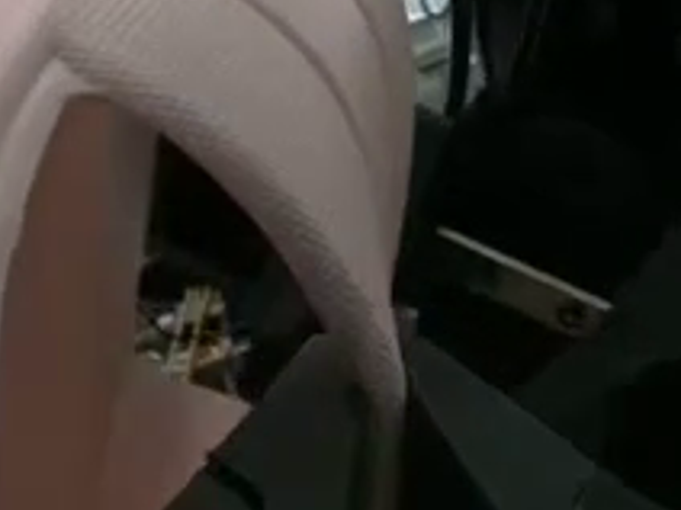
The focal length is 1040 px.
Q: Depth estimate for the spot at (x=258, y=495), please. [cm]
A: 7.1 centimetres
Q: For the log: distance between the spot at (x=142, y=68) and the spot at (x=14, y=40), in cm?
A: 1.2 centimetres
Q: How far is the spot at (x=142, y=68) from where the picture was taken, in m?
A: 0.097 metres
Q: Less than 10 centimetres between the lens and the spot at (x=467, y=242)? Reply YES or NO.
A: NO
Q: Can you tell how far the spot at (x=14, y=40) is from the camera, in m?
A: 0.095 metres
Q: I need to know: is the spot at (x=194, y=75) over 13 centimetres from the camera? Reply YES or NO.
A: NO
